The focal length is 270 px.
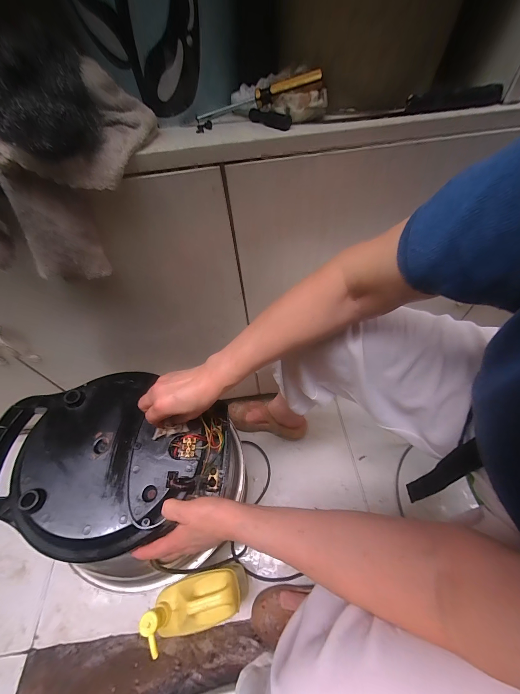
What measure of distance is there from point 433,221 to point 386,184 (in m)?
0.18

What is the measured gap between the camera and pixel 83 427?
421 mm

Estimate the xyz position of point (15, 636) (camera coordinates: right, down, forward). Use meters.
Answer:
(-0.542, 0.643, 0.599)

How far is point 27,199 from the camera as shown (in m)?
0.30

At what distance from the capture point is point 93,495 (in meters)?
0.37

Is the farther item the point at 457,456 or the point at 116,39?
the point at 457,456

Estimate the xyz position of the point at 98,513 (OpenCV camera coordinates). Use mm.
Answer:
(-217, 223, 361)

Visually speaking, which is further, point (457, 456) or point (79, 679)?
point (79, 679)

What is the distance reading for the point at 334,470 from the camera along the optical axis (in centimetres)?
75.7

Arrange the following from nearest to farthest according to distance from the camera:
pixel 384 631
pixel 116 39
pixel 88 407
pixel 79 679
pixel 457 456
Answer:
pixel 384 631 → pixel 116 39 → pixel 457 456 → pixel 88 407 → pixel 79 679

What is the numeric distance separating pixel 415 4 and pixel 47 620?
1.21m

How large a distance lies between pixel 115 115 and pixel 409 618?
57.3cm

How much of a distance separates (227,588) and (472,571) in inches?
16.20

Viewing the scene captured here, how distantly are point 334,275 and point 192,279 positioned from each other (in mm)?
252

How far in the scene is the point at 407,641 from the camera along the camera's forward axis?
0.725 ft

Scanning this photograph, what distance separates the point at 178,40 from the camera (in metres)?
0.29

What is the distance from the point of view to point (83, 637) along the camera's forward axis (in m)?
0.59

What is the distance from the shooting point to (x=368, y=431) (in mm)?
811

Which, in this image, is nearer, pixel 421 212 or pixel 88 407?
pixel 421 212

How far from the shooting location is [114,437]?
0.42 m

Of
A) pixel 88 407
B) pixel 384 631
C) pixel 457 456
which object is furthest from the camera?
pixel 88 407

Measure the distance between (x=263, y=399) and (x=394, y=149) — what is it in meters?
0.68

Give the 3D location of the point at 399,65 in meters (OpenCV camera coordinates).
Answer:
(0.177, -0.355, 0.341)
